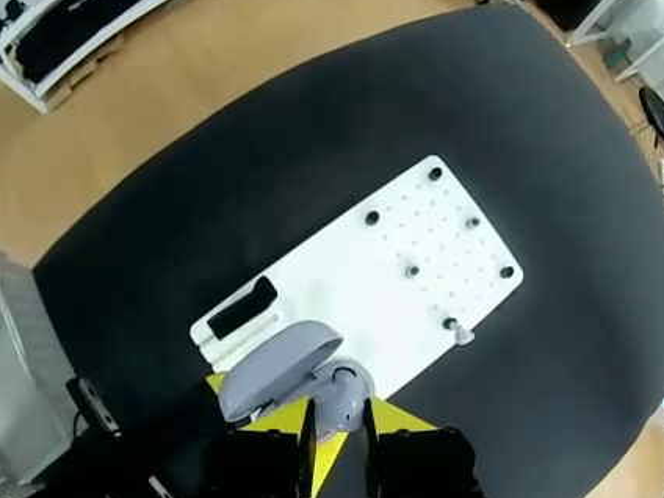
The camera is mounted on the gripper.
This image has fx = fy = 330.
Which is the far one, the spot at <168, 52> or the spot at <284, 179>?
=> The spot at <168, 52> is the more distant one.
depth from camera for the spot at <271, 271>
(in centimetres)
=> Depth: 29.4 centimetres.
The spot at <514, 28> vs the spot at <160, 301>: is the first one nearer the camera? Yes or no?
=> no
